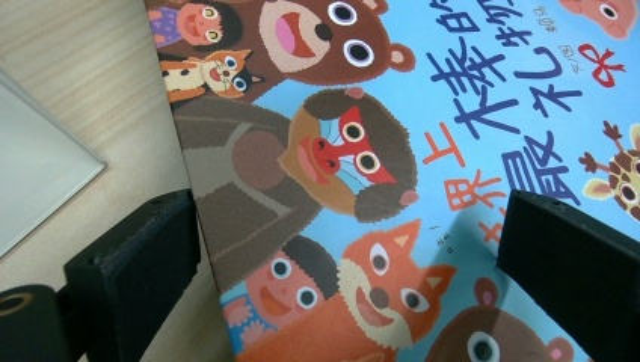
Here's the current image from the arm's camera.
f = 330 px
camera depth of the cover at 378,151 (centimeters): 9.8
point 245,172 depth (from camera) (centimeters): 8.9
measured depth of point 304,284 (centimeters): 8.1
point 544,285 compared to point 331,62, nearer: point 544,285
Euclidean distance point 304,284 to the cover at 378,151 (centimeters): 4.4
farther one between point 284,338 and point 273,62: point 273,62
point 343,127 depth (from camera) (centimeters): 9.9
